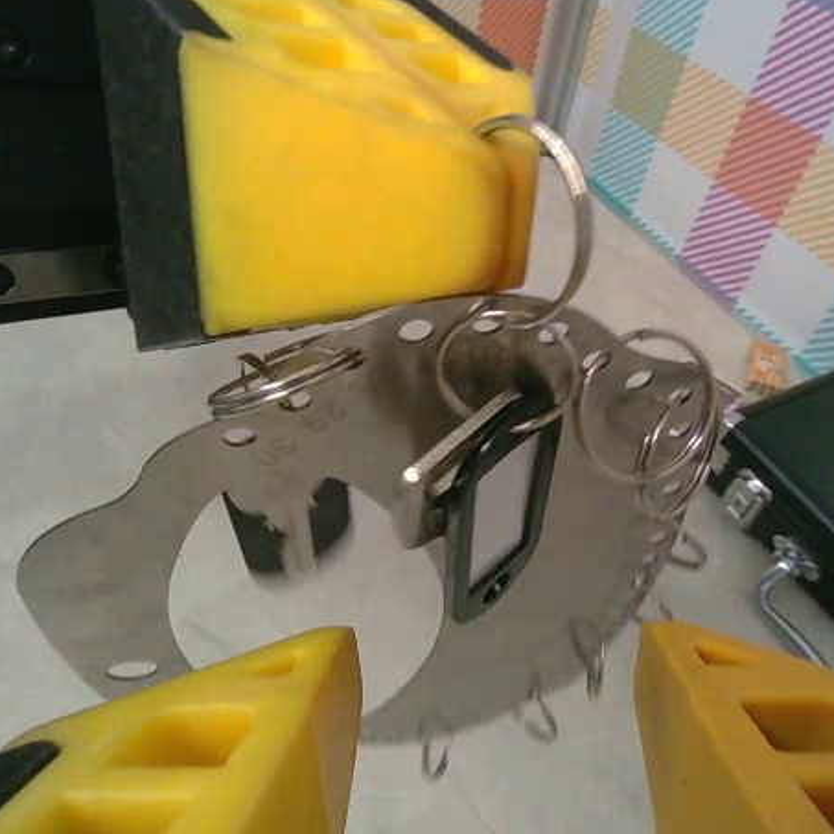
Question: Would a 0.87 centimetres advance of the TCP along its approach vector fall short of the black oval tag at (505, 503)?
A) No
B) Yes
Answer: B

